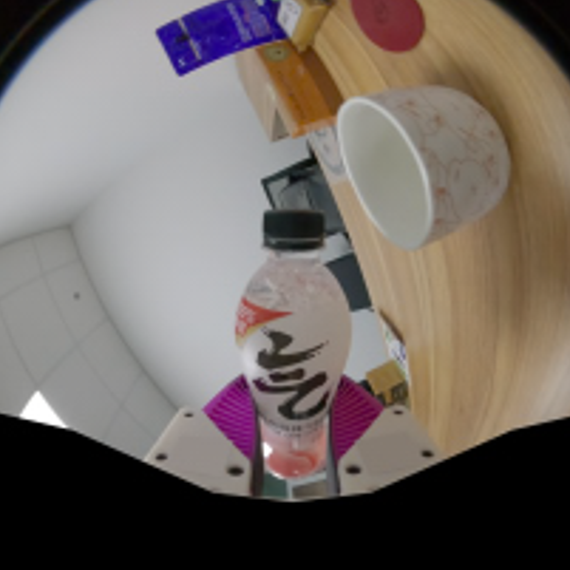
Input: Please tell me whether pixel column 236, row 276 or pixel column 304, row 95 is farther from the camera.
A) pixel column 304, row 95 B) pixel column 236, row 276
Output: B
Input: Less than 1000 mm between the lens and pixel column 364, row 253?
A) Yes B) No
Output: A
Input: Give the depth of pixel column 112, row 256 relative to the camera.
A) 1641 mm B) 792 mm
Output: A
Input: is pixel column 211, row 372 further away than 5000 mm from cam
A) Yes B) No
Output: B
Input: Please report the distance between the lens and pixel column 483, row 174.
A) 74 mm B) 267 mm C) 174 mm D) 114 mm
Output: A
